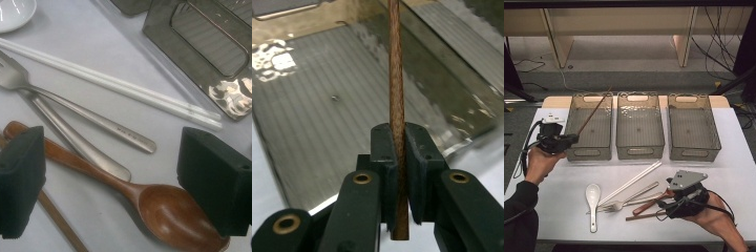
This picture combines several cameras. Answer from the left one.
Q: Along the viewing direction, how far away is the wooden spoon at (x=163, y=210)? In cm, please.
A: Around 16.7 centimeters.
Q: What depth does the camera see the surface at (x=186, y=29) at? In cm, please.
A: Around 23.1 centimeters.
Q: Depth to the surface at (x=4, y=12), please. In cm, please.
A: Around 22.9 centimeters.
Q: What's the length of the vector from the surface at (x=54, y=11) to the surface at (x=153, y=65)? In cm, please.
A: Around 13.4 centimeters.
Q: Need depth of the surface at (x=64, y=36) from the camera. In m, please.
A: Around 0.247 meters.
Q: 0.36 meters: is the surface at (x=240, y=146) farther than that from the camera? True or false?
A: False.
